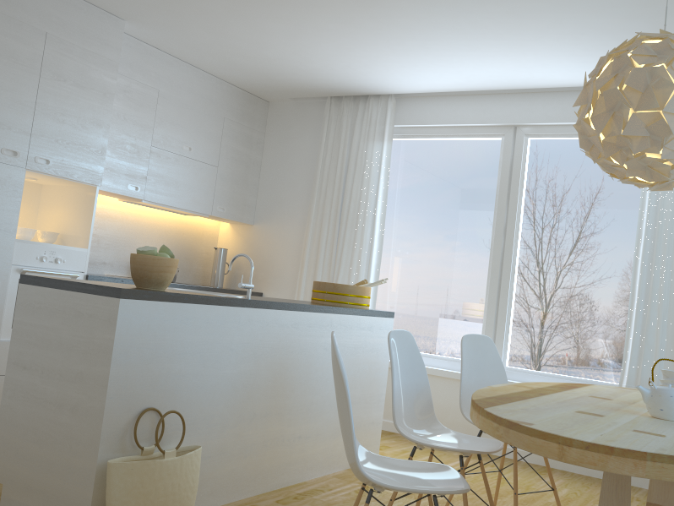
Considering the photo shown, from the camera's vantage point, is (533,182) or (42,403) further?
(533,182)

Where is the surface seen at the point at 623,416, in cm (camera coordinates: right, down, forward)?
(99, 56, 262)

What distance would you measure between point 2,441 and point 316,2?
2.87 metres

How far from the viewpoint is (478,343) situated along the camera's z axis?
13.2 ft

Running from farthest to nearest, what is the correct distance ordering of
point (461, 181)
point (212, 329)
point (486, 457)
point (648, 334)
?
point (461, 181), point (486, 457), point (648, 334), point (212, 329)

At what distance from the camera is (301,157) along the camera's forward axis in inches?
261

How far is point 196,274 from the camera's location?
22.2 ft

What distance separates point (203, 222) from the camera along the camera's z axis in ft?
22.4

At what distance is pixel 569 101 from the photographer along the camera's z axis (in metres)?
5.49

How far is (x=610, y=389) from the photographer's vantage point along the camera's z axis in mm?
3665

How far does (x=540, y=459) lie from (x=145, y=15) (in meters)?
4.08

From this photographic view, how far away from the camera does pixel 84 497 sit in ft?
9.18

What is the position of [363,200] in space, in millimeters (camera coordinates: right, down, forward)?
(219, -434, 6172)

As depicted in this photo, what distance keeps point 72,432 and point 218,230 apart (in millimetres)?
4223

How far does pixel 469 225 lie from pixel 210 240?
2.44 meters

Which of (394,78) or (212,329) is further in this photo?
(394,78)

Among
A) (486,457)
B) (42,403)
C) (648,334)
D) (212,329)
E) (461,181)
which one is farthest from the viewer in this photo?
(461,181)

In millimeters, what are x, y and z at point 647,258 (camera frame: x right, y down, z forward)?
(2087, 38, 5076)

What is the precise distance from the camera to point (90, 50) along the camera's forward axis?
4814mm

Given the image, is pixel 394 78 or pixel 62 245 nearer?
pixel 62 245

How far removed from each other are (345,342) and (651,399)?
199 centimetres

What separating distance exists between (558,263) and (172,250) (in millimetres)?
3206

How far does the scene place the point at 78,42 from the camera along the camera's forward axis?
4.73 metres
